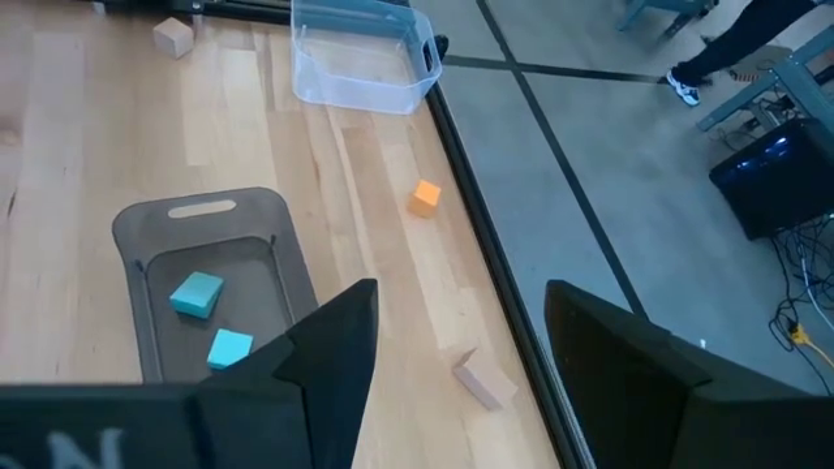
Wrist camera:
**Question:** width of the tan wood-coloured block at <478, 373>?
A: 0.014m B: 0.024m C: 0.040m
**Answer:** C

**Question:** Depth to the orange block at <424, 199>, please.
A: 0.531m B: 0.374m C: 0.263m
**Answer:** A

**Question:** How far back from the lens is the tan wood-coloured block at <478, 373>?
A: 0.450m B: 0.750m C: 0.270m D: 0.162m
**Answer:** A

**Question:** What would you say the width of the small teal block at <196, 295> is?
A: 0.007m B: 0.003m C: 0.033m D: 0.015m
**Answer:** C

